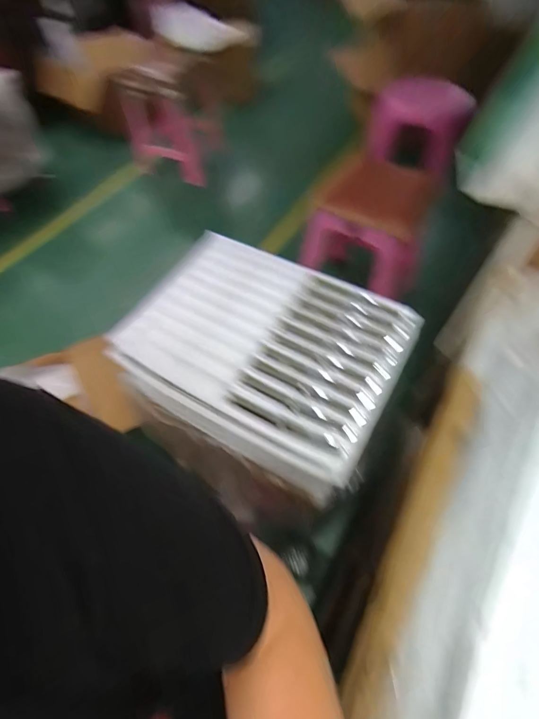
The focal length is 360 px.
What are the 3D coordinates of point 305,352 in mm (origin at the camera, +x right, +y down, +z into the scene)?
(57, -11, 573)

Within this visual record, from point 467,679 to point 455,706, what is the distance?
21mm

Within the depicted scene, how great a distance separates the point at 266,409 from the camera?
520mm

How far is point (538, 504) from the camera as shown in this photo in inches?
13.80

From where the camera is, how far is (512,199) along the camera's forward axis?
20.77 inches

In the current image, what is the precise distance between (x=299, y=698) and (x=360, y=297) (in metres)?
0.544

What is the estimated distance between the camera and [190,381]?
552mm

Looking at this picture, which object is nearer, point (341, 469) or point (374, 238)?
point (341, 469)

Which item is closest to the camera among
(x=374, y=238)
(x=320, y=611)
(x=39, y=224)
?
(x=320, y=611)

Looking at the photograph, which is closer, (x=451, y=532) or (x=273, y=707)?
(x=273, y=707)

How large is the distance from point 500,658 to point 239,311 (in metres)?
0.538

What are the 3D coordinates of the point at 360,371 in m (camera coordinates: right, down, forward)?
(0.141, 0.018, 0.556)

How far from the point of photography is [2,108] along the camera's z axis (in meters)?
1.728

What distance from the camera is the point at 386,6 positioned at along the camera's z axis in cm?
162.5

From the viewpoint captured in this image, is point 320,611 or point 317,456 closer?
point 317,456

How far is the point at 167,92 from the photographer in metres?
1.873

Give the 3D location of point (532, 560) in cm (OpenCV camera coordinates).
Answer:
(24.0, 18.3, 32.6)

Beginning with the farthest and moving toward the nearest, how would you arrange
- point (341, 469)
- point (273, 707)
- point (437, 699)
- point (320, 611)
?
point (320, 611)
point (341, 469)
point (437, 699)
point (273, 707)

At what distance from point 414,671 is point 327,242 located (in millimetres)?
1020

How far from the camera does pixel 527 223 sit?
0.546 m

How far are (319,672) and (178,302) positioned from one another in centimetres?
54.5

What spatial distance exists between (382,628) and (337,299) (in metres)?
0.466

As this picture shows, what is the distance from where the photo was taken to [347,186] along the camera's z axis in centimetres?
144.7
